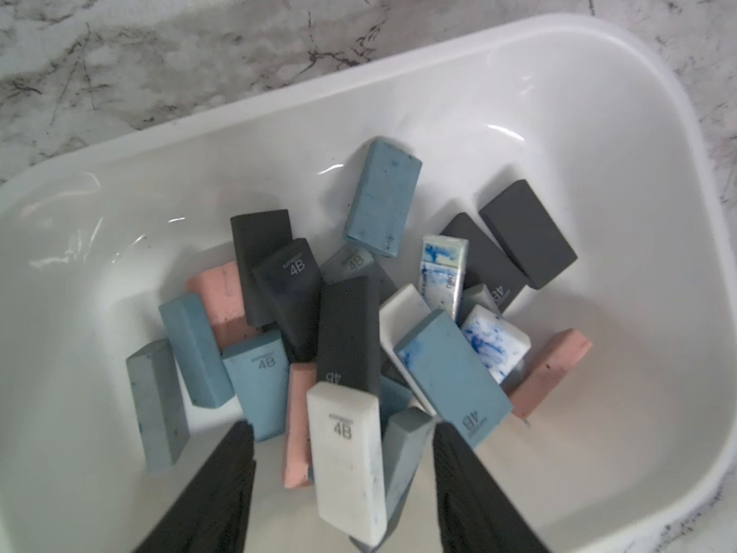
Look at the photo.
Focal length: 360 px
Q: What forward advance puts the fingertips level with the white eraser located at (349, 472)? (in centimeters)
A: 0.9 centimeters
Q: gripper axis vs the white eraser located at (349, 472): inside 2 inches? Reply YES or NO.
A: YES
